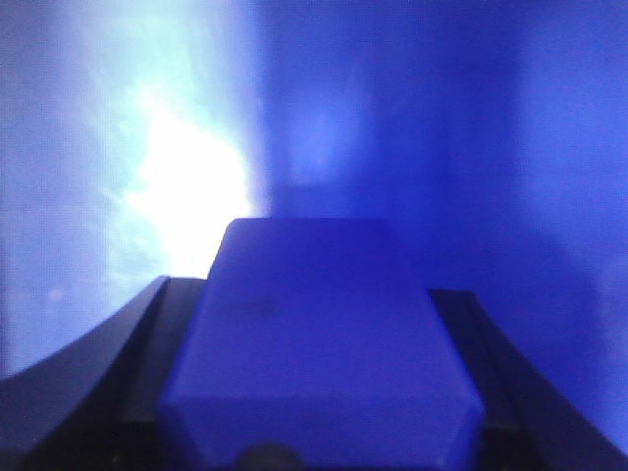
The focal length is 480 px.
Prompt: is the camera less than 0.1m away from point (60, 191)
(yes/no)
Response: No

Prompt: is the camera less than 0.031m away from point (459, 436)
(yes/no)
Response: No

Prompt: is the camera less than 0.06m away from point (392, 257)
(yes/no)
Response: No

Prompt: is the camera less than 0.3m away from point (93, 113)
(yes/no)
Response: Yes

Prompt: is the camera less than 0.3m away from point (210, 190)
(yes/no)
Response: Yes

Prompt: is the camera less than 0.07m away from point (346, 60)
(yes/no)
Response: No

